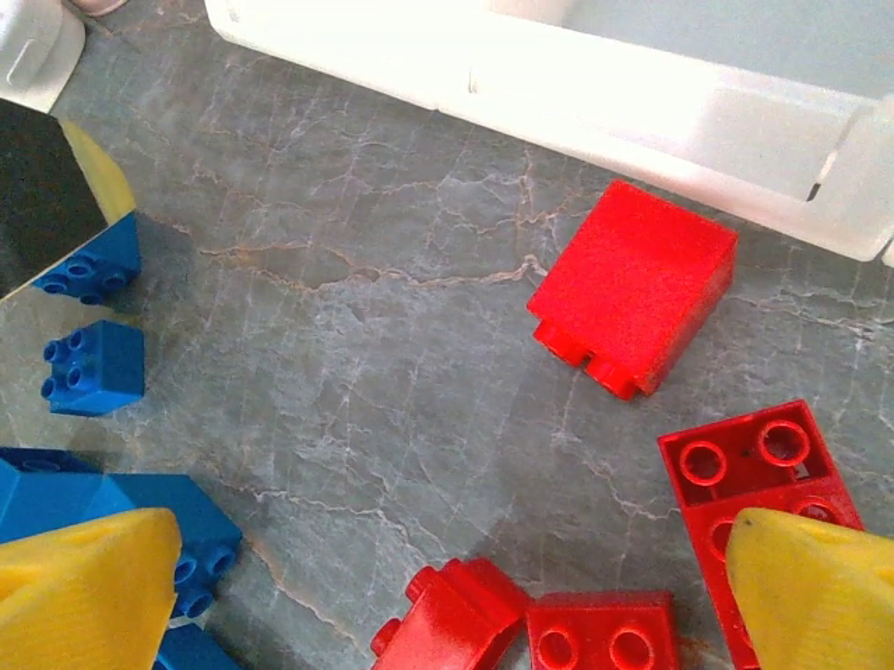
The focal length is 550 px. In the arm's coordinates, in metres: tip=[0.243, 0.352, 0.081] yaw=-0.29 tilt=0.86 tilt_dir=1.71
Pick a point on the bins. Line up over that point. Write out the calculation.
Bins: pixel (559, 70)
Spot straight below the gripper: (554, 523)
Gap right in the image: about 0.019 m
Gap up in the image: about 0.107 m
Image right, in the arm's axes = (cos(yaw), sin(yaw)) = (cos(-0.29), sin(-0.29)) = (0.958, -0.286)
Image up, in the arm's axes = (-sin(yaw), cos(yaw)) = (0.286, 0.958)
Move = gap right * image right + gap up * image up = 0.019 * (0.958, -0.286) + 0.107 * (0.286, 0.958) = (0.049, 0.097) m
New position = tip + move = (0.243, 0.352) + (0.049, 0.097) = (0.292, 0.449) m
Length of the move = sqrt(0.049^2 + 0.097^2) = 0.109 m
Lined up already (within 0.02 m)? 0.109 >= 0.02, so no
